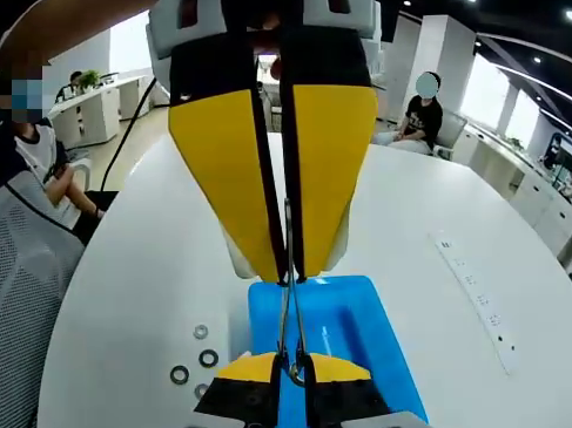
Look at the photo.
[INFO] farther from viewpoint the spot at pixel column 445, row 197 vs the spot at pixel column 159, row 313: spot at pixel column 445, row 197
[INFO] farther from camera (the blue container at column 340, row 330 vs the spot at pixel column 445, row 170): spot at pixel column 445, row 170
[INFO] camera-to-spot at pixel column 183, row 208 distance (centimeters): 37.7
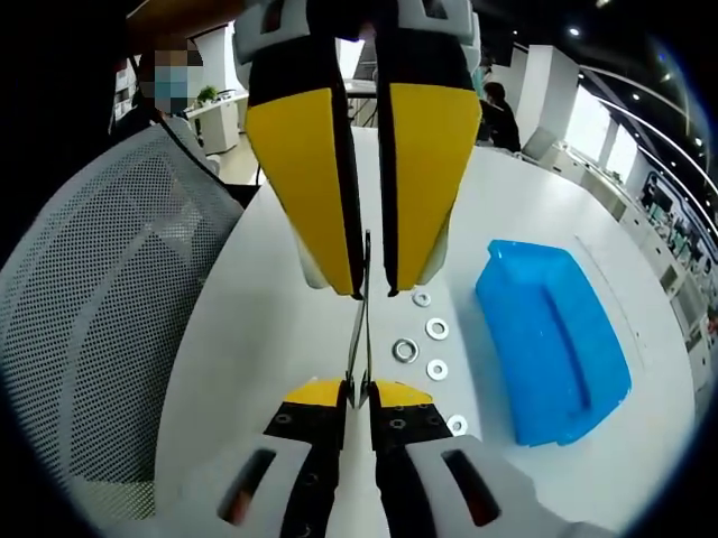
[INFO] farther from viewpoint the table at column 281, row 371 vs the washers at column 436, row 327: washers
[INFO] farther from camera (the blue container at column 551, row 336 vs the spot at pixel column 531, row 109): spot at pixel column 531, row 109
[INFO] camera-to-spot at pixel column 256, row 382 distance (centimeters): 13.6
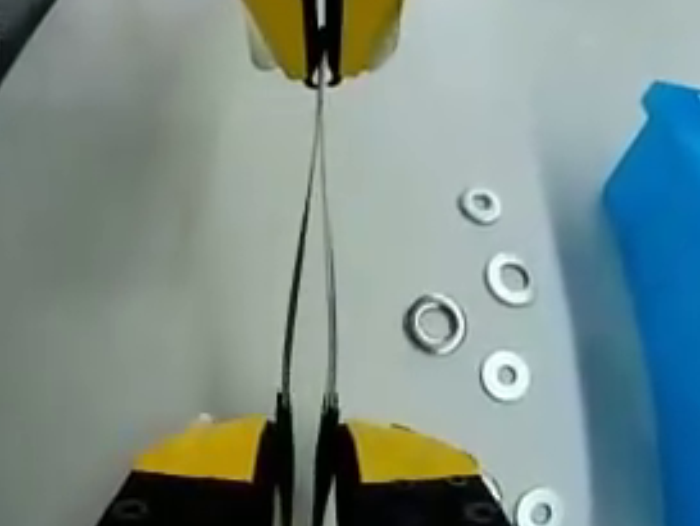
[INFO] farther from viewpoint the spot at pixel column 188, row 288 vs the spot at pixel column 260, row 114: spot at pixel column 260, row 114
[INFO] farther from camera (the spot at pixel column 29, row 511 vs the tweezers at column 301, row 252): tweezers at column 301, row 252
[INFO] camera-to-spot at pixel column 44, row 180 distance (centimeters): 16.7
